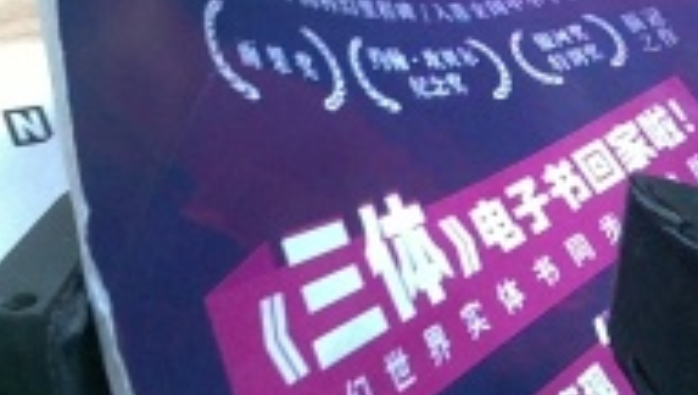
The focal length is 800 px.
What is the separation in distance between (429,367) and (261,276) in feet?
0.089

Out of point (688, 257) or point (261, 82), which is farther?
point (261, 82)

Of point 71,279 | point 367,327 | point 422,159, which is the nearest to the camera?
point 71,279

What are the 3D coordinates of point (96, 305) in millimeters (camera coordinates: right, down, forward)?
(-24, 10, 76)

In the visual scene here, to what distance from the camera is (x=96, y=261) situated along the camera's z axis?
7.7 centimetres

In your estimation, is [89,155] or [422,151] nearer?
[89,155]

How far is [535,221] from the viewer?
13.3 cm

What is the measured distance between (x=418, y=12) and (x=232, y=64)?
0.044m

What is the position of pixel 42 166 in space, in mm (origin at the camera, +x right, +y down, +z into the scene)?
(-48, -5, 123)

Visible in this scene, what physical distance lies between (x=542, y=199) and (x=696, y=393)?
0.187ft

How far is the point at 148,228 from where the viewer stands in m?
0.097

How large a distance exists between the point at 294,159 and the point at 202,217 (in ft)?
0.065

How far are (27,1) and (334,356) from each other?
0.085 m

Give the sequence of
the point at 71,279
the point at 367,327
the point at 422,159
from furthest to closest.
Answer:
1. the point at 422,159
2. the point at 367,327
3. the point at 71,279

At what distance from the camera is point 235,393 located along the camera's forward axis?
0.094 meters

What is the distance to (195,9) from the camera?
12.0cm

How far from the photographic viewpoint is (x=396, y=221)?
0.401 ft

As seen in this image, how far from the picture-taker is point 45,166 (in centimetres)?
12.3

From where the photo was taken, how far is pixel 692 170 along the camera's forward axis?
153 millimetres

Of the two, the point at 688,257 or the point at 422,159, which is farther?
the point at 422,159

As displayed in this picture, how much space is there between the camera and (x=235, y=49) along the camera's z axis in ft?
0.405

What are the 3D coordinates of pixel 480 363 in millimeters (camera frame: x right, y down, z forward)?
(19, 24, 114)

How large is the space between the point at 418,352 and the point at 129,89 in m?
0.053
